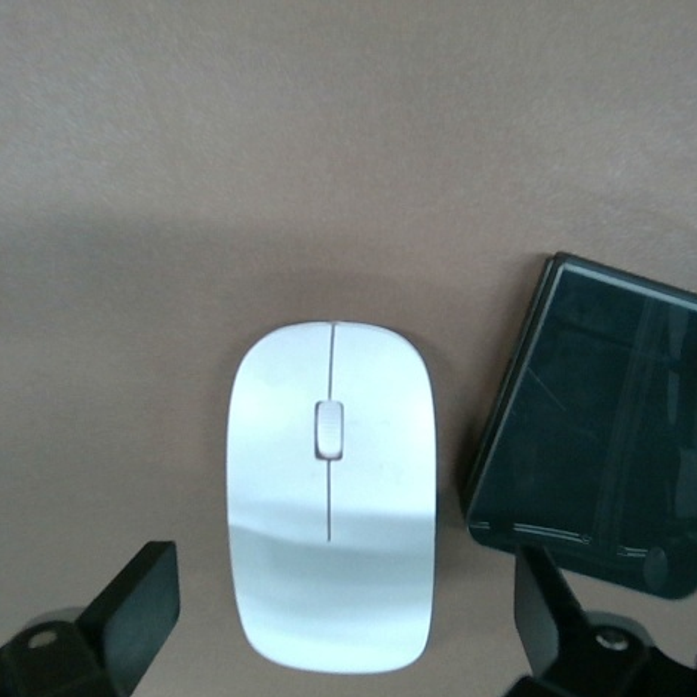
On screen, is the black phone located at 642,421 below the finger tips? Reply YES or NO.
NO

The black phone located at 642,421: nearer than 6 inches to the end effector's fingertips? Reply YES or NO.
YES

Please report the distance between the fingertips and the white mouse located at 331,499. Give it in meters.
Approx. 0.031 meters

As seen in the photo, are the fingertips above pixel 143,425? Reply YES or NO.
NO

